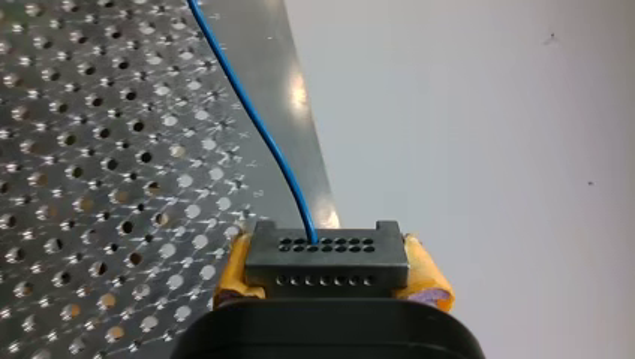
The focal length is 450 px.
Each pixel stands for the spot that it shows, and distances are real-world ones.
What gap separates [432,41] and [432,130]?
0.234 feet

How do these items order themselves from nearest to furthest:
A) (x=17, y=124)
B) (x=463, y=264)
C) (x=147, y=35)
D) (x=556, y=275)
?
(x=17, y=124) → (x=147, y=35) → (x=463, y=264) → (x=556, y=275)

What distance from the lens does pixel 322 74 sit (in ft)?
1.080

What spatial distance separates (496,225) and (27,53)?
34.8 cm

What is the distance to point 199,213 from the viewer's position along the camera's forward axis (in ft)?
0.940

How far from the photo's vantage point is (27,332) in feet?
0.846

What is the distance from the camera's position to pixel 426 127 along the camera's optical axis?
0.351 meters

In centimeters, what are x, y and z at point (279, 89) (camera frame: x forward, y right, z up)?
(30.6, -2.7, 7.0)

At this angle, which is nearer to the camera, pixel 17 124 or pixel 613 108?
pixel 17 124

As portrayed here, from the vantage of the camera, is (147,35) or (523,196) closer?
(147,35)

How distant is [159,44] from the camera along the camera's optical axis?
0.288 m

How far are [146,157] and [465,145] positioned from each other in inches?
9.35

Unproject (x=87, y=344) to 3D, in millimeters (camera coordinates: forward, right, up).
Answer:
(265, -136, -90)

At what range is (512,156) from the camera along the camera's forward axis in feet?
1.219

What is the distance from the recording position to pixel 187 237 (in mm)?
284

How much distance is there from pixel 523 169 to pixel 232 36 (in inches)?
9.93

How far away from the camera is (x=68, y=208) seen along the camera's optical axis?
268mm
